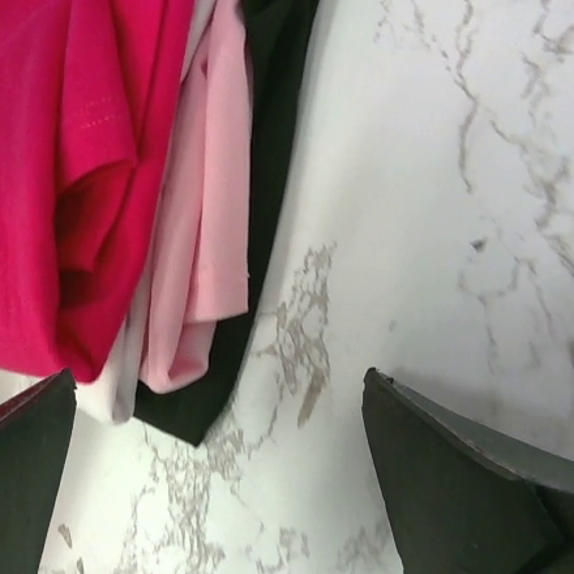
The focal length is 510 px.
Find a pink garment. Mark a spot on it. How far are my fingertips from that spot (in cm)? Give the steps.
Where the fingertips would meet: pixel (218, 385), depth ≈ 14.9 cm
Pink garment: pixel (198, 277), depth ≈ 18.3 cm
Forward = object depth − fingertip depth = 18.3 − 14.9 = 3.4 cm
Right of the fingertips ≈ -0.7 cm
Down from the fingertips ≈ -3.4 cm
Straight-line distance = √(forward² + right² + down²) = √(3.4² + (-0.7)² + (-3.4)²) = 4.9 cm
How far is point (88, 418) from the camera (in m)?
0.26
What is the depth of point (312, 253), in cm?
18.1
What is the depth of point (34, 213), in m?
0.17
